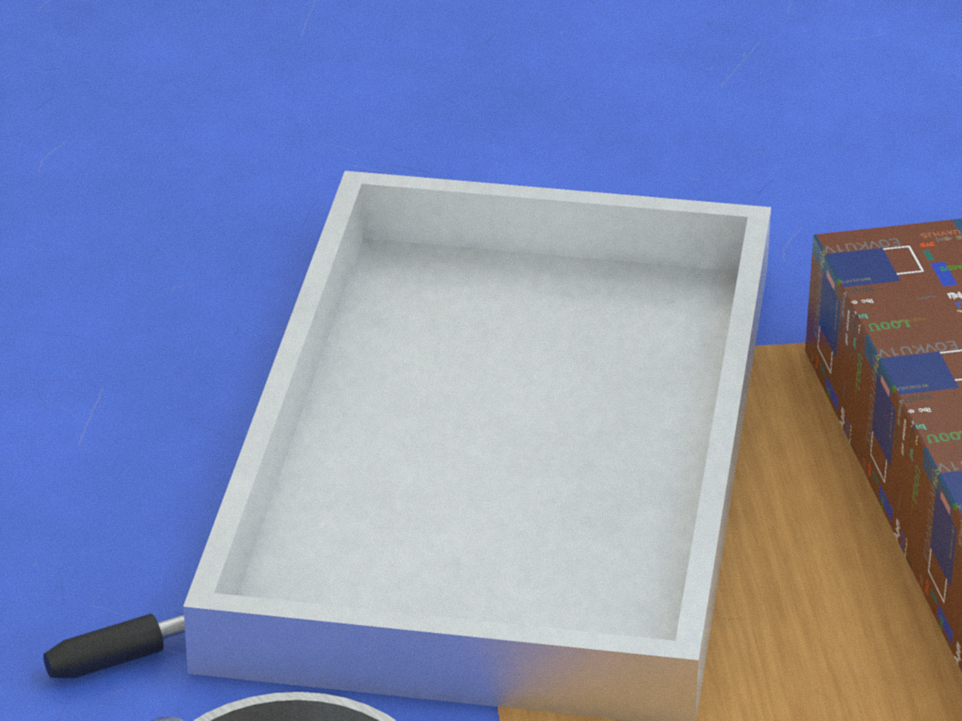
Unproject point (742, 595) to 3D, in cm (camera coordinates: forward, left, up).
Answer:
(102.3, -8.4, -7.6)

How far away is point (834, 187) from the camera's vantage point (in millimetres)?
1226

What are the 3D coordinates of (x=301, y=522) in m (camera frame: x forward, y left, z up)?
(1.049, 0.059, -0.054)

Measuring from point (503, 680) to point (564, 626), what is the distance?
0.134 ft

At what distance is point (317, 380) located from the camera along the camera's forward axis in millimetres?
1114

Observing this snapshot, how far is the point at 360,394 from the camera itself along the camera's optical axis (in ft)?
3.634

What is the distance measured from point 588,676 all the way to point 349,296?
24.0 cm

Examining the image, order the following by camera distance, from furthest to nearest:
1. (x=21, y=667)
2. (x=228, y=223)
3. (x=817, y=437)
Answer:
(x=228, y=223) → (x=817, y=437) → (x=21, y=667)

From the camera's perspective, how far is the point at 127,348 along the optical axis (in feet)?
3.733

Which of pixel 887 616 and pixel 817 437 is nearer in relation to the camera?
pixel 887 616

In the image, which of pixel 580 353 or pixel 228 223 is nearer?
pixel 580 353

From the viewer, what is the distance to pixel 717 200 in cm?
121.8

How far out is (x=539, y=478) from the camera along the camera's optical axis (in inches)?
42.06

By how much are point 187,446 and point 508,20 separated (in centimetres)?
31.9

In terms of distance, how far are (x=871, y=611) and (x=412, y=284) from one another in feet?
0.775

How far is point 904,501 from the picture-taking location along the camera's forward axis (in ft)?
3.384

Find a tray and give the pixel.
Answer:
(493, 453)

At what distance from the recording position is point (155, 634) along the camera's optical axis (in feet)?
3.258
